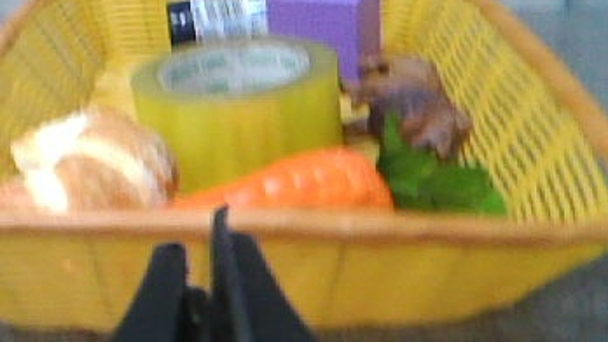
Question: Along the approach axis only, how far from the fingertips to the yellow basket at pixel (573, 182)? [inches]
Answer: For the fingertips to be even with the yellow basket at pixel (573, 182), the arm must advance 7.8 in.

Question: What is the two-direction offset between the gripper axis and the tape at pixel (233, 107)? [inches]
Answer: The sideways and vertical offset from the gripper's axis to the tape at pixel (233, 107) is 0.6 in right and 3.5 in down.

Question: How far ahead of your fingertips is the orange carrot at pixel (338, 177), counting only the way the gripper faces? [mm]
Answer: In the gripper's forward direction, the gap from the tips to the orange carrot at pixel (338, 177) measures 222 mm.

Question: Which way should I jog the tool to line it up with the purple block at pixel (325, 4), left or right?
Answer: Relative to my fingers, the purple block at pixel (325, 4) is on my right.

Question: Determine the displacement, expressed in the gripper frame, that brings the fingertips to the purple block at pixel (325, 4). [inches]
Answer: In the end effector's own frame, reaching the purple block at pixel (325, 4) takes a move of 3.1 in right, 3.1 in down and 16.5 in forward.

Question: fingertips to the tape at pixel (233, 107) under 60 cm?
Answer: Yes.

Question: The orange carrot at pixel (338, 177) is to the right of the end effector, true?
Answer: Yes.

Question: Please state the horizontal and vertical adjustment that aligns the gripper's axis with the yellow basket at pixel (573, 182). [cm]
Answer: In the gripper's frame, pointing the fingers straight at the yellow basket at pixel (573, 182) calls for a shift of 14.2 cm right and 8.5 cm down.

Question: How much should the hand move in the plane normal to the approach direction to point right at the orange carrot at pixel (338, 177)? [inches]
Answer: The alignment correction needed for the orange carrot at pixel (338, 177) in gripper coordinates is 2.2 in right and 3.8 in down.

